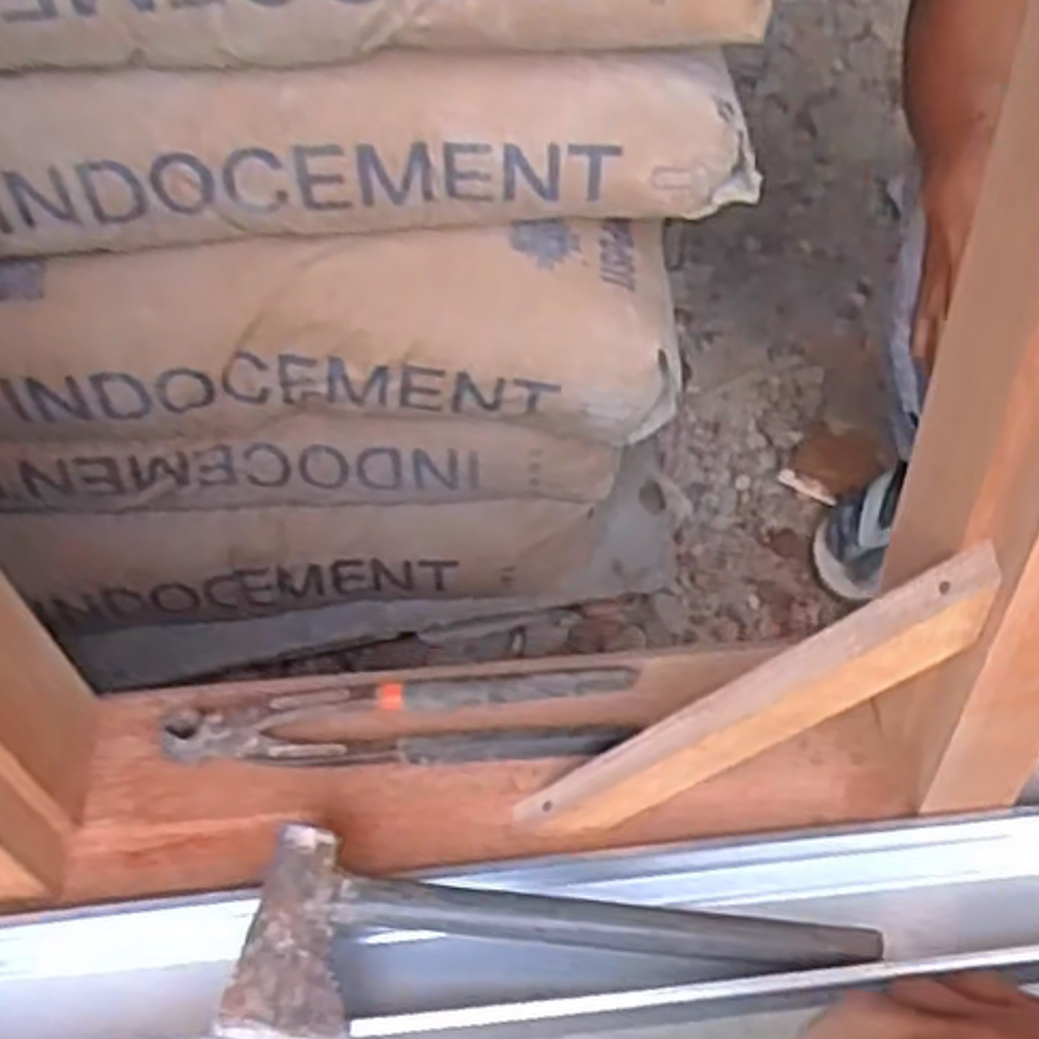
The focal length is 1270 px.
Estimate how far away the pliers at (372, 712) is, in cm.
60.9
